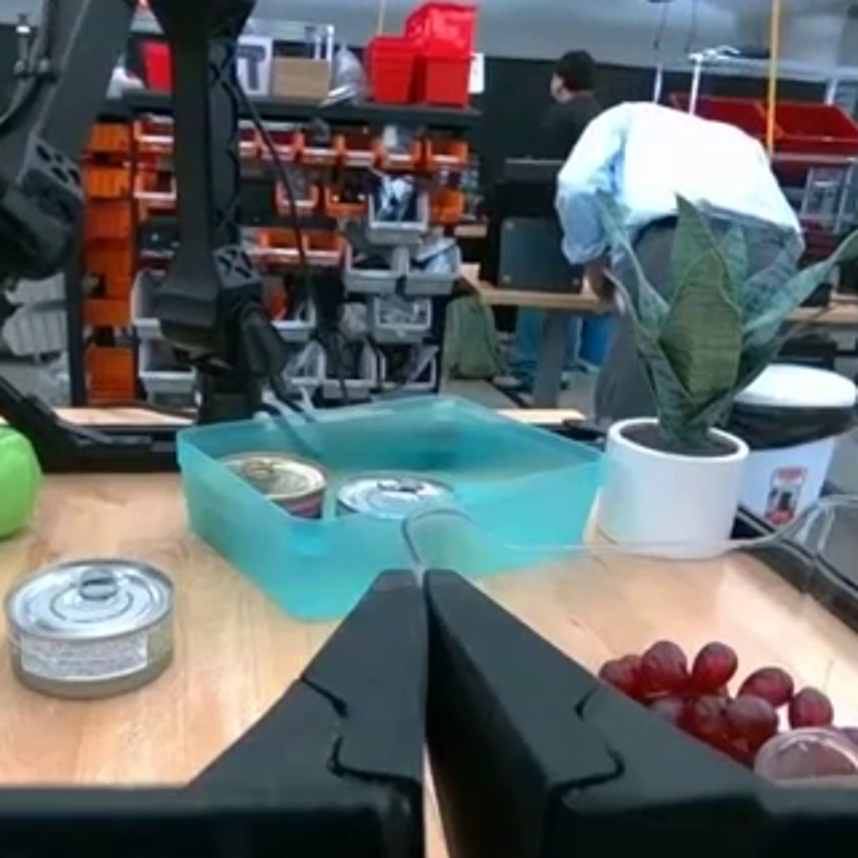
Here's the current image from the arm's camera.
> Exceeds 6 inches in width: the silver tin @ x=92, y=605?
no
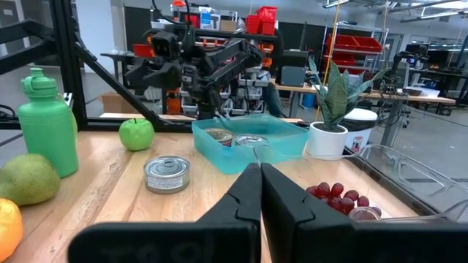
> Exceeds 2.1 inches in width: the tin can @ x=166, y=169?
yes
